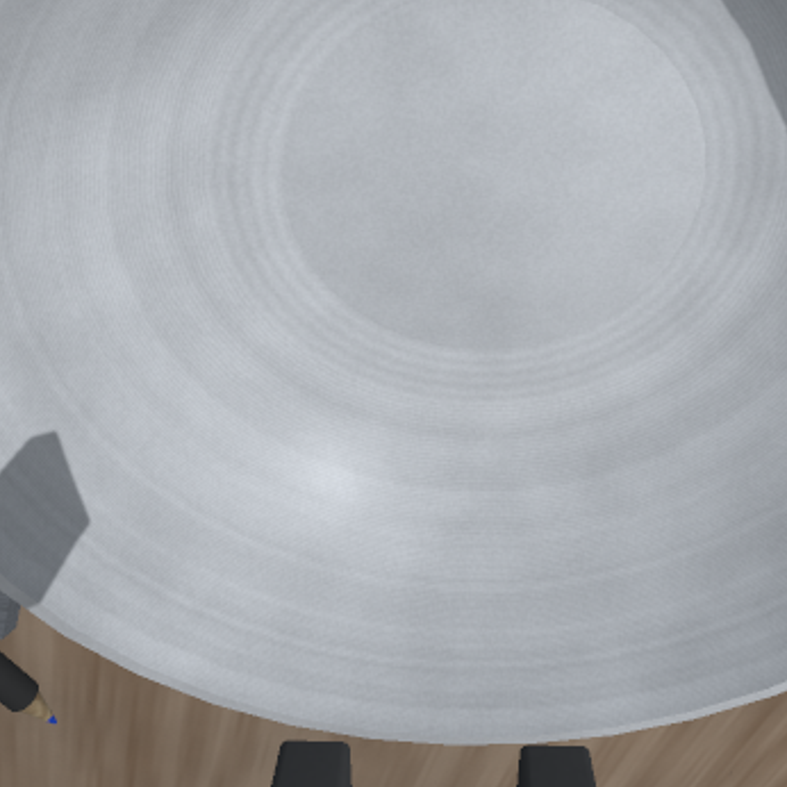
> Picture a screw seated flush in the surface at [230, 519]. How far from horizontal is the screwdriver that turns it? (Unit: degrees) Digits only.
36
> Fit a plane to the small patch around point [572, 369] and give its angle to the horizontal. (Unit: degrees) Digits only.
12
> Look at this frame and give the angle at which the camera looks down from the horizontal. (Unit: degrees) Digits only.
47
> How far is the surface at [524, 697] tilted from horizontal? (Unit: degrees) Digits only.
75
